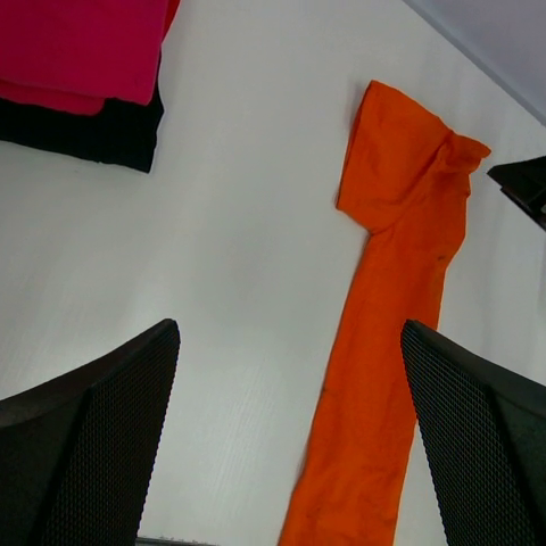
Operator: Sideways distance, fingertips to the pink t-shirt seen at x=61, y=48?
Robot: left: 15.7 cm
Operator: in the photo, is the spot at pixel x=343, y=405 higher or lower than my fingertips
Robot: lower
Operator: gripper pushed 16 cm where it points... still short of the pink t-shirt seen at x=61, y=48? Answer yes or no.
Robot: yes
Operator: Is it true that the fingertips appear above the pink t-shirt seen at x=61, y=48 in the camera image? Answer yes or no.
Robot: no
